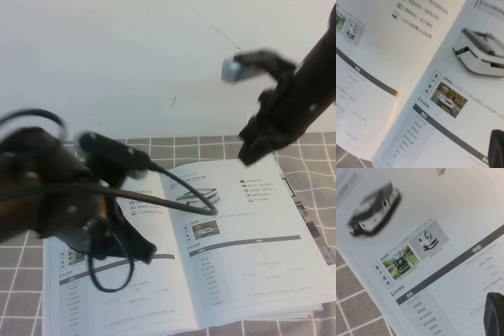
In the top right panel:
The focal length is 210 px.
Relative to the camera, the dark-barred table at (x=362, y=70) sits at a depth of 28.8 cm.
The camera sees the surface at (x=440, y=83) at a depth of 26.2 cm.
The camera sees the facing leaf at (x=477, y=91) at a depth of 24.6 cm.
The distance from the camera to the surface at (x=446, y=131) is 26.0 cm.
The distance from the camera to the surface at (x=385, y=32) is 26.6 cm.
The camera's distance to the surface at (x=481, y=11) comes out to 23.9 cm.
